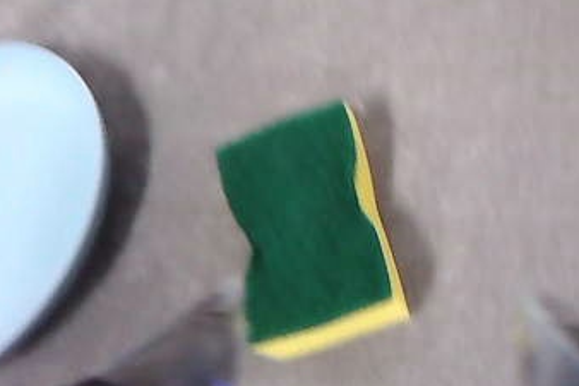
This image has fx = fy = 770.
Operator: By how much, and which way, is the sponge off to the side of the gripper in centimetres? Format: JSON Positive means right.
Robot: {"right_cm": -2.3}
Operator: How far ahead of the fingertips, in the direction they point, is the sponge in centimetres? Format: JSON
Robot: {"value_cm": 16.0}
